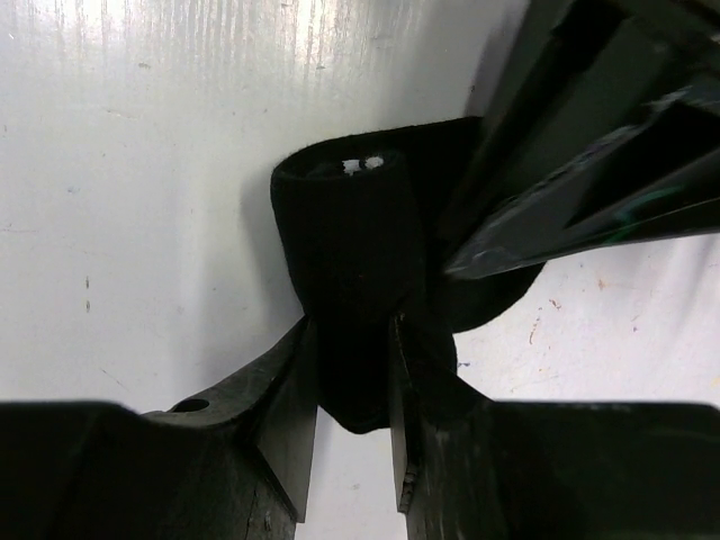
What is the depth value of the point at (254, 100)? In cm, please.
Roughly 13.7 cm

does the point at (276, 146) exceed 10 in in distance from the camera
No

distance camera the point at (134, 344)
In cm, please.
Roughly 14.9 cm

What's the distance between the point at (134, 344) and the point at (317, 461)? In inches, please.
Roughly 3.6 in

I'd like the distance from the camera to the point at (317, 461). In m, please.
Roughly 0.191 m

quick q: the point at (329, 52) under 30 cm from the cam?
Yes

